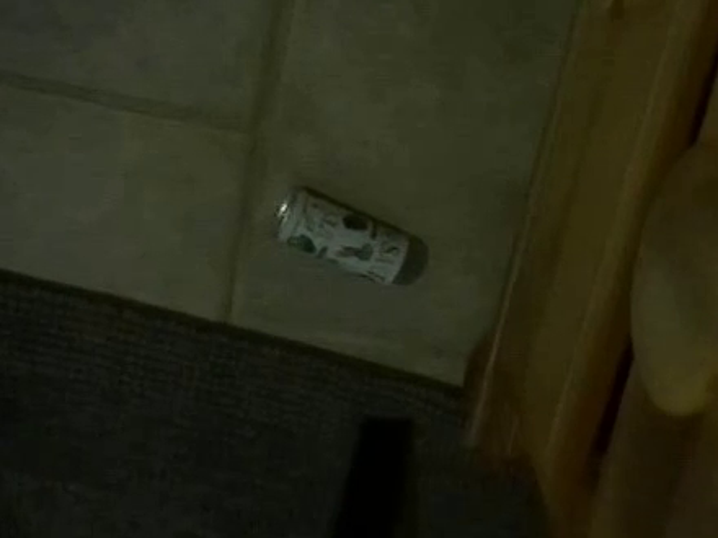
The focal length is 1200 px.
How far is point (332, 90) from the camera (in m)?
0.87
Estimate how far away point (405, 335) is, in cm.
96.1
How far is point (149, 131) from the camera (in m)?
0.86
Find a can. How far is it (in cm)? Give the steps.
Location: (323, 229)
Endpoints: (278, 208), (420, 271)
Apparent span = √((420 − 278)² + (271 − 208)²) = 155 px
Actual span ≈ 12.0 cm
Depth = focal length × actual span ÷ apparent span = 1200 × 12.0 ÷ 155 = 92.9 cm
